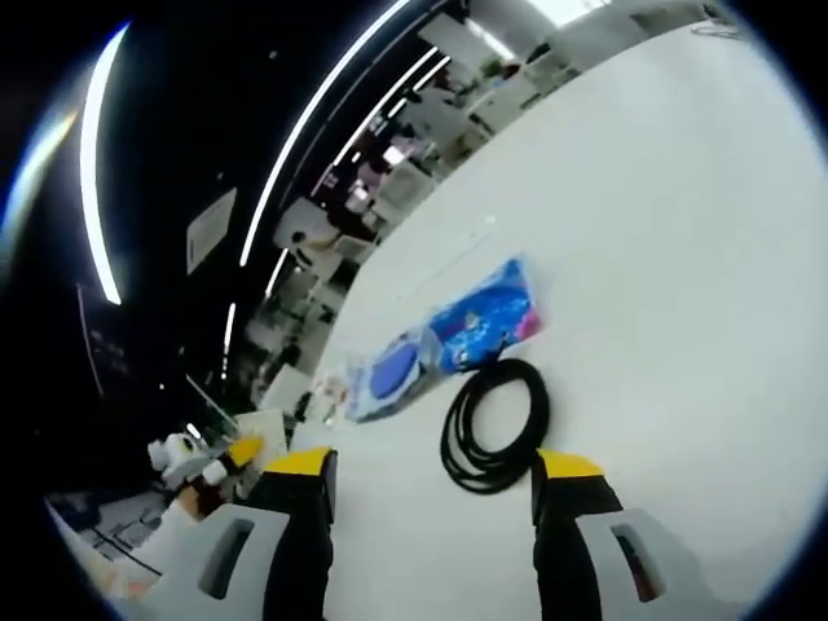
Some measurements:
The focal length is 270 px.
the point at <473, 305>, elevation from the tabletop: 2cm
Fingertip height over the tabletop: 8cm
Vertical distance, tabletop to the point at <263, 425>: 14cm
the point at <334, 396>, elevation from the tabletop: 2cm
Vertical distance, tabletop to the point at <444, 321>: 3cm
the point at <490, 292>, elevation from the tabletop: 2cm
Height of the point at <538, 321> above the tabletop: 0cm
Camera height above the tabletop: 18cm
